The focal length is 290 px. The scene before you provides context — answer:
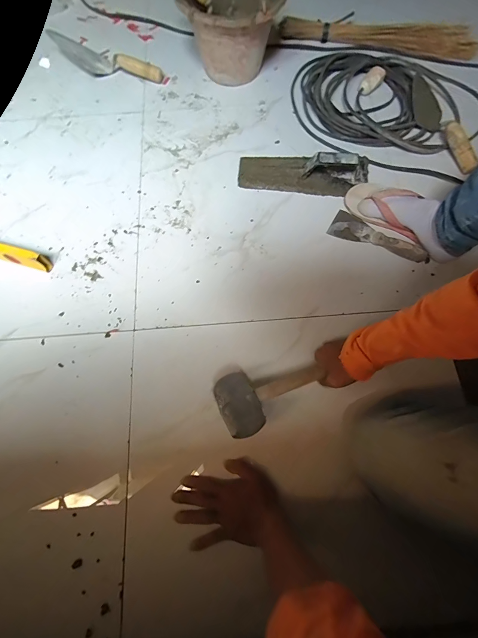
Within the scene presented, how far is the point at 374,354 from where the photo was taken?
410 millimetres

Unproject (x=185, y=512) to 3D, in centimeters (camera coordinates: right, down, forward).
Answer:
(-8.4, 30.4, 46.4)

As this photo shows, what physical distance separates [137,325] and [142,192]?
1.091 feet

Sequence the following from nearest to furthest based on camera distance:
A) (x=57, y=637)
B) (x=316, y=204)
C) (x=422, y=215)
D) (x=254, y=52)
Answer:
(x=57, y=637) → (x=422, y=215) → (x=316, y=204) → (x=254, y=52)

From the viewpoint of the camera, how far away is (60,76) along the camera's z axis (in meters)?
0.837

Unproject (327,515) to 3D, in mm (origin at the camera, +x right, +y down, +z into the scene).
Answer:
(144, 321, 483)

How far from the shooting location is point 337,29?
0.857 metres

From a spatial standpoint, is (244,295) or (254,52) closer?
(244,295)

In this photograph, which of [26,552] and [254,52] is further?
[254,52]

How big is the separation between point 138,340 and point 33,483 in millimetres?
286

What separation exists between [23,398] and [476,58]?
4.802 feet

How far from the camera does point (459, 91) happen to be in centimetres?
80.5

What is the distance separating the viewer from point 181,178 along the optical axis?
71.0cm

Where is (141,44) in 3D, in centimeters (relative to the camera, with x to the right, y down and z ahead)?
(-30.0, -84.5, 90.8)

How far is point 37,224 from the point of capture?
67.5 centimetres

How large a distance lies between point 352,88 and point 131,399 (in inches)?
38.32

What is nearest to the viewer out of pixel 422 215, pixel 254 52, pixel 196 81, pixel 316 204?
pixel 422 215

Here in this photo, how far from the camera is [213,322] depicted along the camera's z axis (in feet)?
1.921

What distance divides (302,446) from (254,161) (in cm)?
64.4

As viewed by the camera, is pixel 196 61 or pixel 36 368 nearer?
pixel 36 368

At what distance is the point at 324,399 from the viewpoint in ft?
1.763

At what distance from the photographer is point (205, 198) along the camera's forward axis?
27.05 inches

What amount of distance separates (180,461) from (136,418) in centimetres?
10.8
